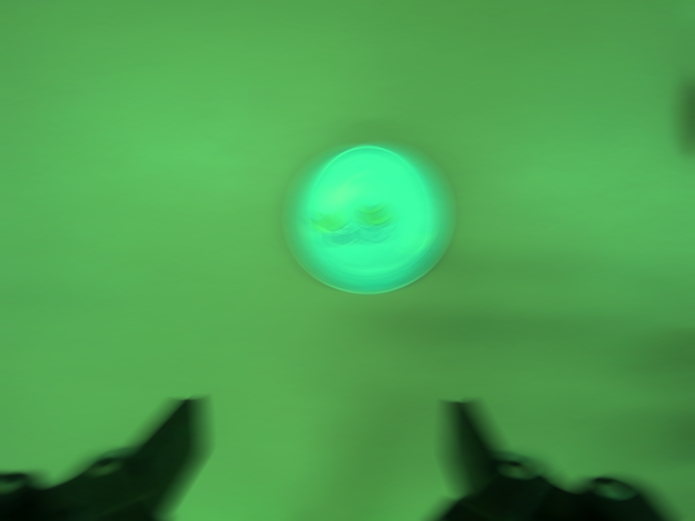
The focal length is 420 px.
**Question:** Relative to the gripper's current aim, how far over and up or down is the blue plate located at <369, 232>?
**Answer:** 36 mm right, 70 mm up

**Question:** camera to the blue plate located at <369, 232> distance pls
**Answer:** Around 589 mm

